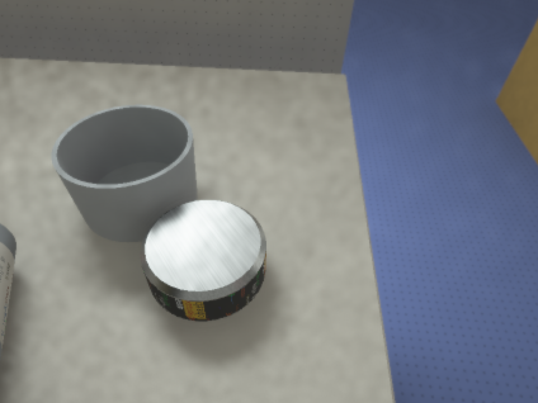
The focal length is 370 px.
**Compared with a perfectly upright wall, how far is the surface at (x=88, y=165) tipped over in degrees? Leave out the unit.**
3

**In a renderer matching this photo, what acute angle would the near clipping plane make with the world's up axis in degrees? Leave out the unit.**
46

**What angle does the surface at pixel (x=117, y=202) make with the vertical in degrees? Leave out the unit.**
3

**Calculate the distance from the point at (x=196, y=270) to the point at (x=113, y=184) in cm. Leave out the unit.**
14.7

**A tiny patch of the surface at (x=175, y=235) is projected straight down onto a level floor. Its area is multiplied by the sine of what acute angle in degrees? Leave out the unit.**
90

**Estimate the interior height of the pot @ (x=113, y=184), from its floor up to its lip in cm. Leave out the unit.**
5.8

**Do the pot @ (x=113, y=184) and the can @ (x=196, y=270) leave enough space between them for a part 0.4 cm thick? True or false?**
true

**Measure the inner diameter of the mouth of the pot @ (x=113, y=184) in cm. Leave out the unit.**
9.7

